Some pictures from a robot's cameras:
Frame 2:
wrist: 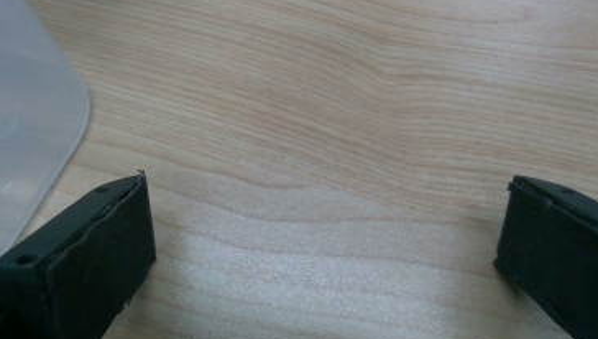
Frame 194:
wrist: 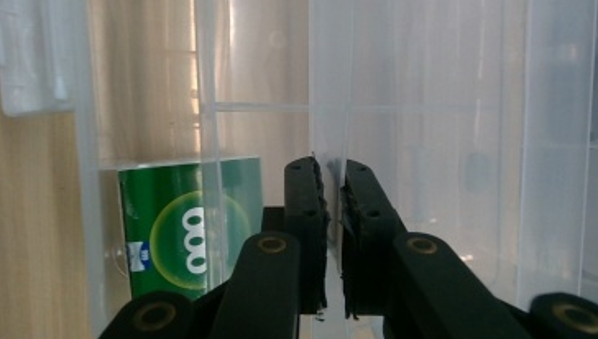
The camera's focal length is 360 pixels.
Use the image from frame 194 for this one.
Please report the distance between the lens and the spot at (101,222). 23.3 cm
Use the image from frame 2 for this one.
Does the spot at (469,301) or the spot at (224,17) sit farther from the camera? the spot at (224,17)
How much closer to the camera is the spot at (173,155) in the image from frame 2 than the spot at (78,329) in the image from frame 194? 13.1 cm
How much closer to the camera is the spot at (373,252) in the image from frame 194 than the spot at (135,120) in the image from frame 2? 3.5 cm
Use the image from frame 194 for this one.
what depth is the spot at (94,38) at 23.1 cm
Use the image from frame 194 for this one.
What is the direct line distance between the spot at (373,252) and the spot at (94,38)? 23.9 cm
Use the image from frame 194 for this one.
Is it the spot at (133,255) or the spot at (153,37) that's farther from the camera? the spot at (153,37)
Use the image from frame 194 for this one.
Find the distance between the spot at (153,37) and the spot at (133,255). 15.1 cm
